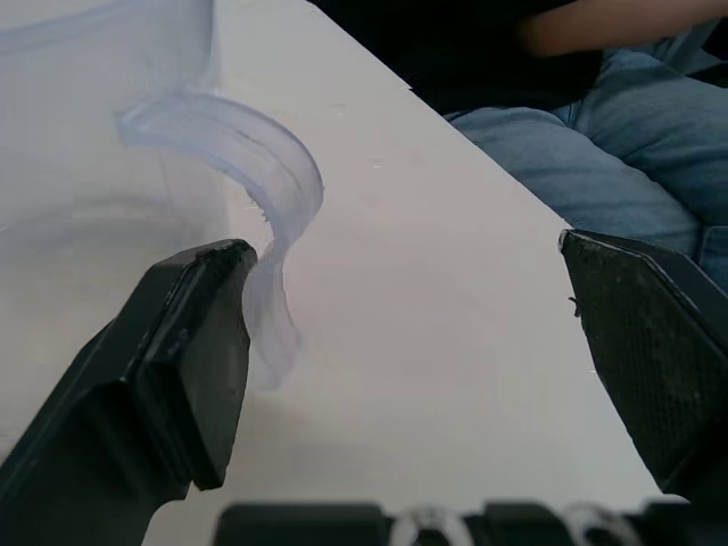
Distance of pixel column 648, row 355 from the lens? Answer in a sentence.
The camera is separated from pixel column 648, row 355 by 6.7 centimeters.

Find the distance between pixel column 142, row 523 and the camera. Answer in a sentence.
From where the picture was taken, pixel column 142, row 523 is about 6.1 centimeters away.

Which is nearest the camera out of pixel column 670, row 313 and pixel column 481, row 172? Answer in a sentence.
Out of pixel column 670, row 313 and pixel column 481, row 172, closest to the camera is pixel column 670, row 313.

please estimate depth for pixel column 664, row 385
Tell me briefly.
Pixel column 664, row 385 is at a depth of 6.4 centimeters.

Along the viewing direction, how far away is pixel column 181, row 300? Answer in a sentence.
The picture puts pixel column 181, row 300 at a depth of 6.4 centimeters.

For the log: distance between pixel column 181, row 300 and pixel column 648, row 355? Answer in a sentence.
From pixel column 181, row 300 to pixel column 648, row 355 it is 7.0 centimeters.

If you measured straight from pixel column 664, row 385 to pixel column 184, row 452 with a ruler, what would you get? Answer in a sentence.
The distance of pixel column 664, row 385 from pixel column 184, row 452 is about 7.0 centimeters.

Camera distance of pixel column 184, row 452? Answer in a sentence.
Pixel column 184, row 452 has a depth from the camera of 6.3 centimeters.

